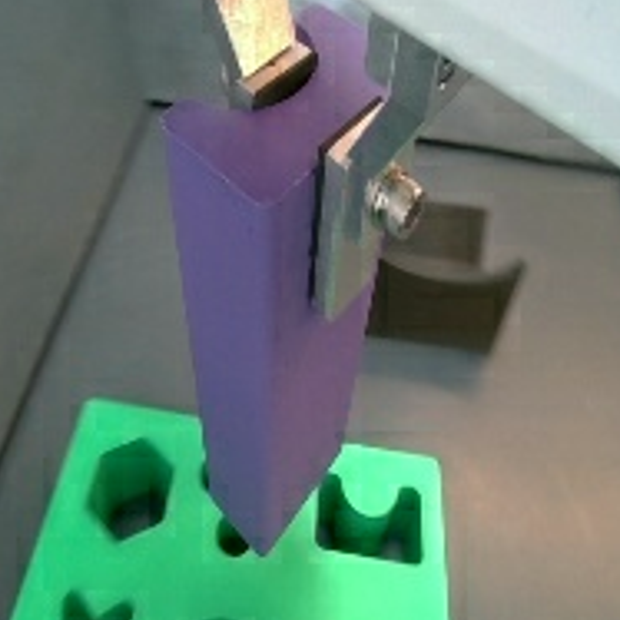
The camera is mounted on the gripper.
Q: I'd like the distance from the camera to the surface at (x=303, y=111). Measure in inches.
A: 5 in
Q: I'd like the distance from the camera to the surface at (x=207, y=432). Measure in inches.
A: 8 in
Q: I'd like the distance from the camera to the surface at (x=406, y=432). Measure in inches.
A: 16 in
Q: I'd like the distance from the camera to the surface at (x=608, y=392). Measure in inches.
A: 17 in
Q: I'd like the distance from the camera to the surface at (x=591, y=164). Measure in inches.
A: 24 in
